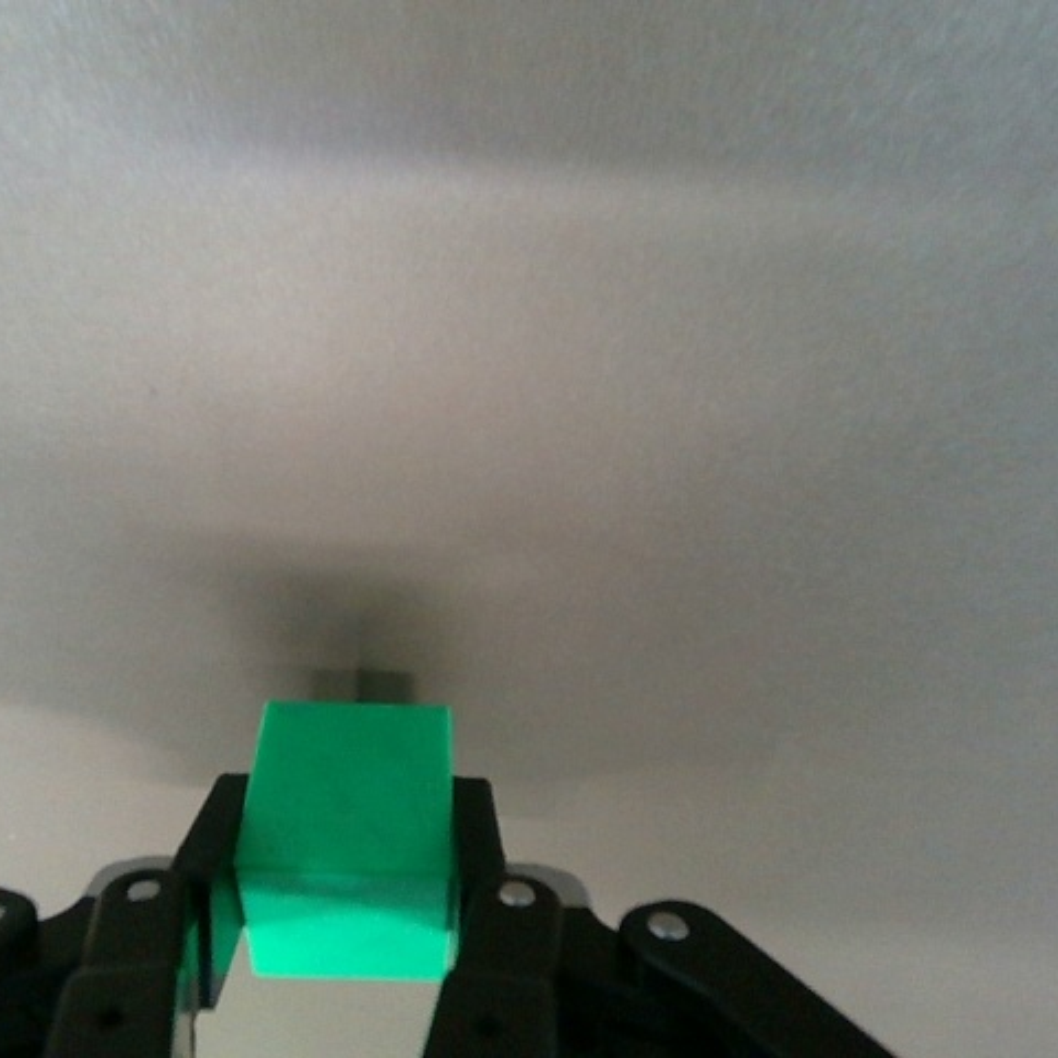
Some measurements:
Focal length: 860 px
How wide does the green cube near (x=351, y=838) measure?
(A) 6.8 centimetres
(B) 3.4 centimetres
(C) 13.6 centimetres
(B)
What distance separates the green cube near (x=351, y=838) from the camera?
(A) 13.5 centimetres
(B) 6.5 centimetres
(A)
